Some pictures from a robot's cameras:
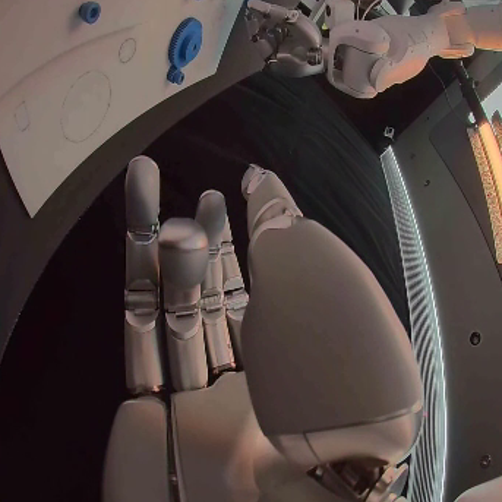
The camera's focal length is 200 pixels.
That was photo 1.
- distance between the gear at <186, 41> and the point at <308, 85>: 2.31 m
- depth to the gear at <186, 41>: 0.20 m
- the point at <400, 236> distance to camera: 1.65 m
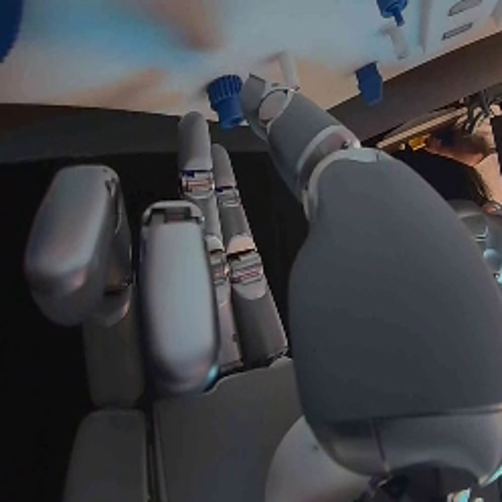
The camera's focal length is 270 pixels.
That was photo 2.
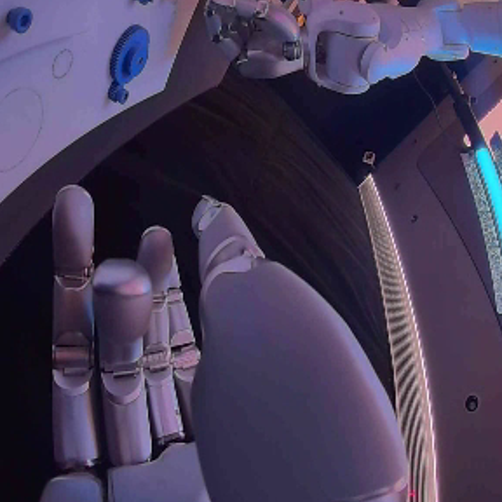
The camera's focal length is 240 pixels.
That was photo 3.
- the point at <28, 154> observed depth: 0.16 m
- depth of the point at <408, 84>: 2.25 m
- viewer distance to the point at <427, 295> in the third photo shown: 1.48 m
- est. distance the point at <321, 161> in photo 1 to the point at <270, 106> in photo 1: 0.51 m
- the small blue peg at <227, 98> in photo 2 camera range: 0.14 m
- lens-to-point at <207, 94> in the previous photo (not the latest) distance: 0.16 m
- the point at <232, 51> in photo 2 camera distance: 0.12 m
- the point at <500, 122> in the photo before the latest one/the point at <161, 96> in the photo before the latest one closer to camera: the point at <161, 96> in the photo before the latest one
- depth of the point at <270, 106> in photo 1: 1.28 m
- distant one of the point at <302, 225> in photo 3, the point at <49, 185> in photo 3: the point at <302, 225> in photo 3
